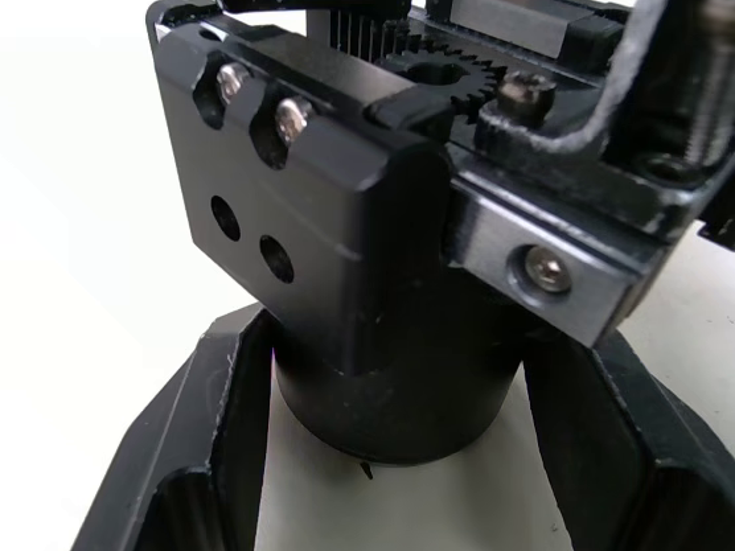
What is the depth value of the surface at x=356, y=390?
From the lens, the surface at x=356, y=390 is about 7.7 centimeters away.
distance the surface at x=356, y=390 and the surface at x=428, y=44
In the real scene, the surface at x=356, y=390 and the surface at x=428, y=44 are separated by 5.0 centimeters, point to point.
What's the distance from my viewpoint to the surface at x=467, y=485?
Measured from the camera, the surface at x=467, y=485 is 9.3 centimeters away.
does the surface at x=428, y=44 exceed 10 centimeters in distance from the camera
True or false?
False
